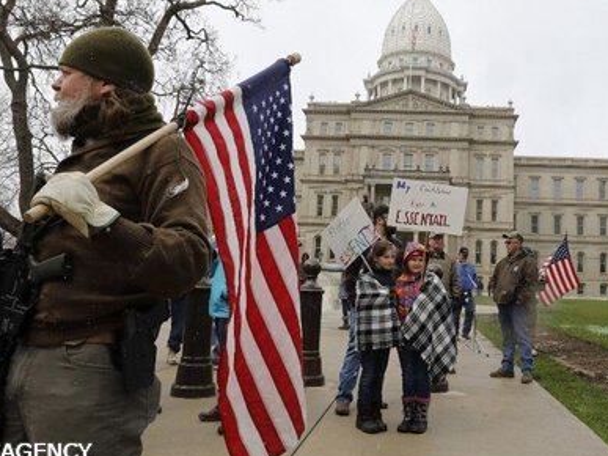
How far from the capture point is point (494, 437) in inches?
237

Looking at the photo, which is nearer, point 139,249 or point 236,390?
point 139,249

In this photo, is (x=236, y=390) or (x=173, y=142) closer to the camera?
(x=173, y=142)

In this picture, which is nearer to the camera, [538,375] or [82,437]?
[82,437]

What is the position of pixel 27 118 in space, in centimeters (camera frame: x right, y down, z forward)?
(-777, -307, 1865)

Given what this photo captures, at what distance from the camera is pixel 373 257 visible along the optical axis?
6568 mm

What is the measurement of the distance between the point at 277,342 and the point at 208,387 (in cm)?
464

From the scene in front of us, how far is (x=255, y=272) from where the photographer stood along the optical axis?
3.10 meters

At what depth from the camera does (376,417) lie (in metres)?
6.17

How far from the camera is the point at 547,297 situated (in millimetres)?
16326

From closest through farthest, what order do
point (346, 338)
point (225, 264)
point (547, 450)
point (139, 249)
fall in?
1. point (139, 249)
2. point (225, 264)
3. point (547, 450)
4. point (346, 338)

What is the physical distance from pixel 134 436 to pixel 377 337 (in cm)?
412

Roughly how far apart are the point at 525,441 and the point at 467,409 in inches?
55.8

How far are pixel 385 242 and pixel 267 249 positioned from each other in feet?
11.1

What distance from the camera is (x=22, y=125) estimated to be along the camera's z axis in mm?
17317

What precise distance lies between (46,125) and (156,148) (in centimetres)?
1950

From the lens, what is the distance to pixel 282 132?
3.44 metres

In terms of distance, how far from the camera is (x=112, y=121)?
2.38 metres

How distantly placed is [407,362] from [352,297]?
1.02 meters

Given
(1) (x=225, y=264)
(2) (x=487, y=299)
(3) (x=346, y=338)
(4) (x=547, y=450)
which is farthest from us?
(2) (x=487, y=299)

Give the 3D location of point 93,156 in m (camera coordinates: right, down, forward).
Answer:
(-0.75, -0.25, 2.38)

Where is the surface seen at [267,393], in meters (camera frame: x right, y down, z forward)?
(-0.16, 0.73, 2.99)

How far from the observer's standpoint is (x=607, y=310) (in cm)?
3595
